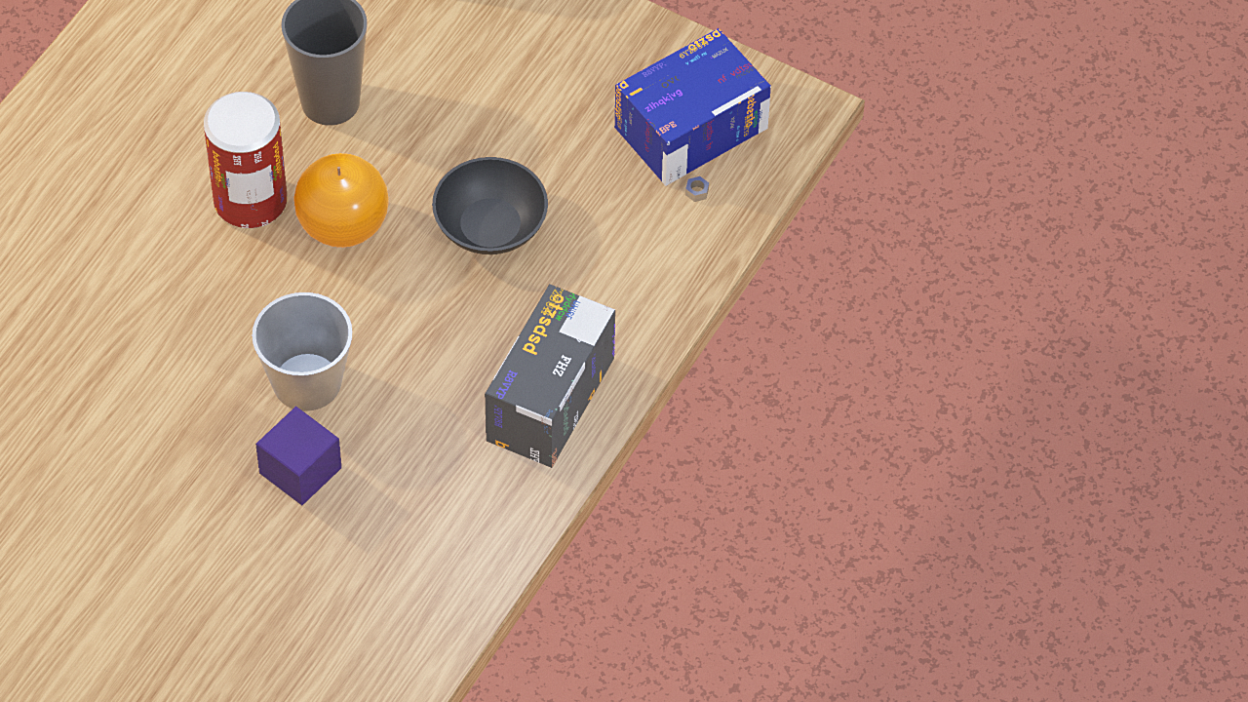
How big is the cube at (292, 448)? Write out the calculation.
Physical size ≈ 6.5 cm
Edge pixels: (272, 428), (326, 482)
Size in pixels = √((326 - 272)² + (482 - 428)²) = 76 px
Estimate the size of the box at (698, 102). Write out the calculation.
Physical size ≈ 13.2 cm
Edge pixels: (628, 142), (756, 70)
Size in pixels = √((756 - 628)² + (142 - 70)²) = 147 px
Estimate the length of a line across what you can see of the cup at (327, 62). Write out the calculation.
Physical size ≈ 6.4 cm
Edge pixels: (291, 62), (363, 62)
Size in pixels = 363 - 291 = 72 px
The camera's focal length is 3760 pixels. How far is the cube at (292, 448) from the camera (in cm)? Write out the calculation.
Depth = focal length · physical size / size in pixels = 3760 · 6.5 / 76 = 321.6 cm
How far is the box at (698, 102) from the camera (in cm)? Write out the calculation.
Depth = focal length · physical size / size in pixels = 3760 · 13.2 / 147 = 337.6 cm
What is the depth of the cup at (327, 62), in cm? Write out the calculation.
Depth = focal length · physical size / size in pixels = 3760 · 6.4 / 72 = 334.2 cm
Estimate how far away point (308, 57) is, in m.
3.320
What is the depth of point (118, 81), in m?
3.442
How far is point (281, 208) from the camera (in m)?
3.351
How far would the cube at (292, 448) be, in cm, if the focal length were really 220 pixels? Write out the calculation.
Depth = focal length · physical size / size in pixels = 220 · 6.5 / 76 = 18.8 cm
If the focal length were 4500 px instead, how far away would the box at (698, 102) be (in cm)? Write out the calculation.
Depth = focal length · physical size / size in pixels = 4500 · 13.2 / 147 = 404.1 cm
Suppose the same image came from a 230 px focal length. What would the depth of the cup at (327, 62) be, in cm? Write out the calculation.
Depth = focal length · physical size / size in pixels = 230 · 6.4 / 72 = 20.4 cm
